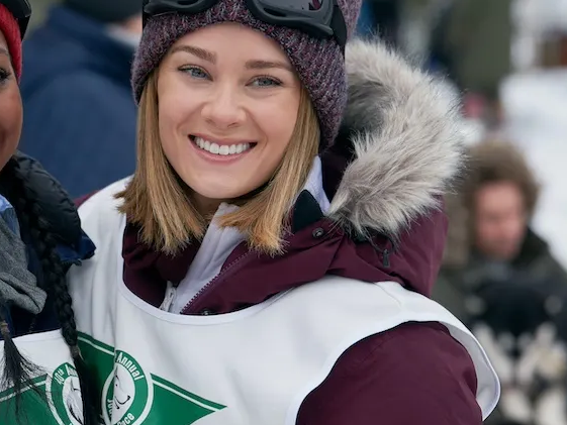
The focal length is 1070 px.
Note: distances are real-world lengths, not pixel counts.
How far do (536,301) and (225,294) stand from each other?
2.69 m

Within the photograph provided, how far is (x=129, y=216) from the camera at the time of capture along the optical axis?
6.50 ft

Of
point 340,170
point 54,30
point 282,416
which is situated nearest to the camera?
point 282,416

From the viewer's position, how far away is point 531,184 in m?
4.51

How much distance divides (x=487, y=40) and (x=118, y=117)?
30.6ft

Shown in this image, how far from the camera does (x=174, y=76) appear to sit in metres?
1.86

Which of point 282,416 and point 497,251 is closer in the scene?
point 282,416

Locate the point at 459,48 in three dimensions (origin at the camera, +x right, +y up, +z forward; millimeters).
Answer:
(1972, 1849, 12583)

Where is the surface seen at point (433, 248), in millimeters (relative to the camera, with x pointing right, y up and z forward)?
(253, -63, 1876)

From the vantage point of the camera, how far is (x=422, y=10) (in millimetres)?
23094

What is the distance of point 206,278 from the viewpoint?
6.21 ft

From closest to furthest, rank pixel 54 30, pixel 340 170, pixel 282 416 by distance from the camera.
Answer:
pixel 282 416, pixel 340 170, pixel 54 30

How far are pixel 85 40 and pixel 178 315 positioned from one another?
2252mm

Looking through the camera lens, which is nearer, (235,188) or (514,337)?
(235,188)

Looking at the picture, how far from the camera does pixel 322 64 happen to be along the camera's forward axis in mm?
1848

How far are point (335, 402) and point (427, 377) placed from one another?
0.14 m

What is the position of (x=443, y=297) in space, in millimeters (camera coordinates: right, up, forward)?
(605, -326, 4190)

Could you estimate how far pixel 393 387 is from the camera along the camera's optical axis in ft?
5.34

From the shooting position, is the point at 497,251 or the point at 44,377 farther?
the point at 497,251

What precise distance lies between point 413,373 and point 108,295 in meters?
0.60

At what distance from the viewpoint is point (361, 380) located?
1641 millimetres

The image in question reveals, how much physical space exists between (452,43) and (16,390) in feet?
38.0

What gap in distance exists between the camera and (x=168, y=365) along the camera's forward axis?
1.79m
